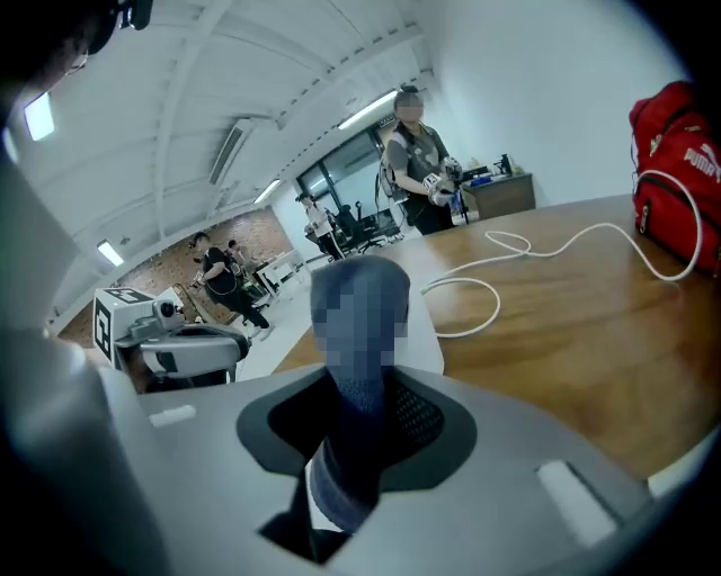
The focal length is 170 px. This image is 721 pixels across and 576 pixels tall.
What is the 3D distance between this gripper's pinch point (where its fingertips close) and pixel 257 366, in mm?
2191

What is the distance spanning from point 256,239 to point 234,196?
1439mm

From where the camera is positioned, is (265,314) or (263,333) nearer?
(263,333)

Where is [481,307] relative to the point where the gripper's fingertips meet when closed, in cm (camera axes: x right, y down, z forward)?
(16.9, -1.9, 9.5)

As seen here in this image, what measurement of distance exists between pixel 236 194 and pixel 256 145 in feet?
6.59

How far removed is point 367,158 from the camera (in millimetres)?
3586

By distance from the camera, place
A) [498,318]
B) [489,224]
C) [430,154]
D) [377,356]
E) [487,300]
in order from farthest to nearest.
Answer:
[430,154] → [489,224] → [487,300] → [498,318] → [377,356]

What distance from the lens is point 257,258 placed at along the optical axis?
4653mm

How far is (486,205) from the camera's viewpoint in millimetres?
1058

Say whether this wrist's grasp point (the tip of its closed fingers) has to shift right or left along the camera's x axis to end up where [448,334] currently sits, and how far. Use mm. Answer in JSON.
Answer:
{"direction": "right", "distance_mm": 113}

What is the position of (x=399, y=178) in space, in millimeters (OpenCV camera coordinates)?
(255, -706, 1032)

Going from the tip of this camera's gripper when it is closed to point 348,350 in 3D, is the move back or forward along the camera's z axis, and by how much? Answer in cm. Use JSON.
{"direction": "back", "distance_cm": 3.0}

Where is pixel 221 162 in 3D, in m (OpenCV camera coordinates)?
(-2.189, -1.884, 1.881)

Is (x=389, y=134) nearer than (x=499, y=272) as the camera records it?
No

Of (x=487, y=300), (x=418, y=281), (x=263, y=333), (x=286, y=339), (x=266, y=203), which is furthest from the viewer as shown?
(x=266, y=203)

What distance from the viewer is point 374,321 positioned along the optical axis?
0.08 meters

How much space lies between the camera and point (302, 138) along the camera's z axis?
2.97 meters

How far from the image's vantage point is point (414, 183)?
98.0cm

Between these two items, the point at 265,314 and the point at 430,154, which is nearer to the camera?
the point at 430,154

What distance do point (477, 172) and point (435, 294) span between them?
242.5cm

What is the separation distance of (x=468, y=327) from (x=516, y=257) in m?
0.19

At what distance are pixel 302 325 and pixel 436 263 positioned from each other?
2.06m

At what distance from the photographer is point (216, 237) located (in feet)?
12.29

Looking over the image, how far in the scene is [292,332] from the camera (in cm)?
205.5

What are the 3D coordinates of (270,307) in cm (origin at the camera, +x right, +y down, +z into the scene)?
(-191.6, 52.7, 334.9)

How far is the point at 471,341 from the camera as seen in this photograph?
170mm

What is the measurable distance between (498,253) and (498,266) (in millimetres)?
49
